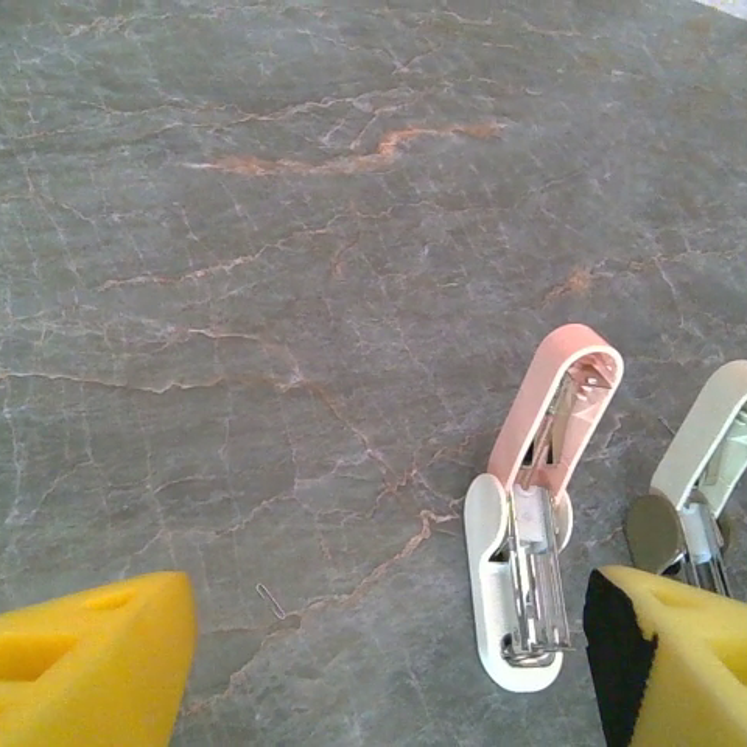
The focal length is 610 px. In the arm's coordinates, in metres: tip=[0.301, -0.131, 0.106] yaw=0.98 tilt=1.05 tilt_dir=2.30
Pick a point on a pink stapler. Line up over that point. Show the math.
Pink stapler: pixel (517, 506)
Where the gripper would land: (256, 665)
Gap right in the image ≈ 0.075 m
Gap up in the image ≈ 0.048 m
Image right, in the arm's axes = (cos(yaw), sin(yaw)) = (cos(0.98), sin(0.98)) = (0.557, 0.830)
Image up, in the arm's axes = (-sin(yaw), cos(yaw)) = (-0.830, 0.557)
Move = gap right × image right + gap up × image up = 0.075 × (0.557, 0.830) + 0.048 × (-0.830, 0.557) = (0.002, 0.089) m
Target = tip + move = (0.301, -0.131) + (0.002, 0.089) = (0.303, -0.042) m
Length of the move = √(0.002² + 0.089²) = 0.089 m
Lined up to begin with (within 0.02 m)? 0.089 ≥ 0.02, so no
